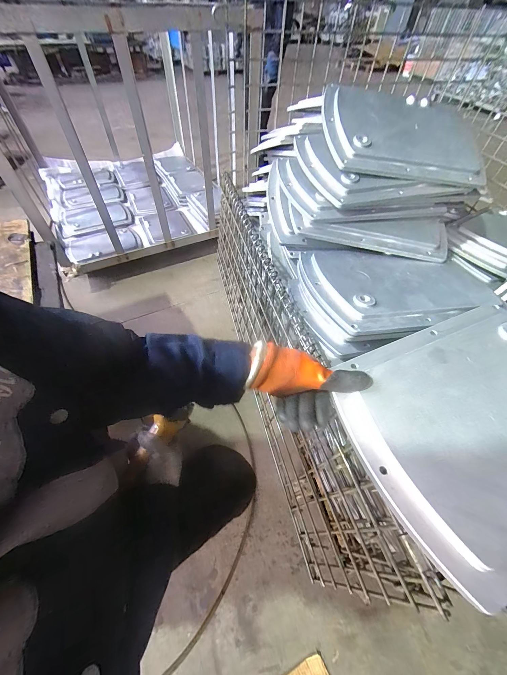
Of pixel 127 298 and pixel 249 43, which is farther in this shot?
pixel 127 298

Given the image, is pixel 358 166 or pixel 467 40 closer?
pixel 358 166

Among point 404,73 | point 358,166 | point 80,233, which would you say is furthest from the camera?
point 80,233

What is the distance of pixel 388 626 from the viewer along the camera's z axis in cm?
64.3

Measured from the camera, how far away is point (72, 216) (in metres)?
1.54

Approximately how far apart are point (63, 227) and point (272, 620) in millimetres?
1987

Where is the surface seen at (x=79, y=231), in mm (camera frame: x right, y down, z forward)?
(-1016, -611, 1474)

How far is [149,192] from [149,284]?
758mm

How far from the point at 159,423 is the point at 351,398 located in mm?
313

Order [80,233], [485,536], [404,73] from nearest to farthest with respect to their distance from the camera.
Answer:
[485,536], [404,73], [80,233]

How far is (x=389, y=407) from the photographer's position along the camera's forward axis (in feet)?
1.07

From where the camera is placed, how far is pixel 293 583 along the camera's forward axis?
67.7cm

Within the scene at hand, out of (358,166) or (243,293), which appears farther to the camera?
(243,293)

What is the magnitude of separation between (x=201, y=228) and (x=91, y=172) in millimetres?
1152

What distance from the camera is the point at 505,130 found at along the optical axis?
0.93 meters

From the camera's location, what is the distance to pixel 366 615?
65.1cm

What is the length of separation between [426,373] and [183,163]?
2.19 metres

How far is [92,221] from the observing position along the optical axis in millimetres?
1501

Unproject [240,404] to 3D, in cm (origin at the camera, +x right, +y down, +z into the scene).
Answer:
(-5.6, 26.3, 98.4)

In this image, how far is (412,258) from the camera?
0.57m

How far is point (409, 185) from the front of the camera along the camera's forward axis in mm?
556

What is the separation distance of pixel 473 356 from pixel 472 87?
1.07 meters

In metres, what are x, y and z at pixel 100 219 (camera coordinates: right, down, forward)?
(-0.908, -0.694, 1.504)
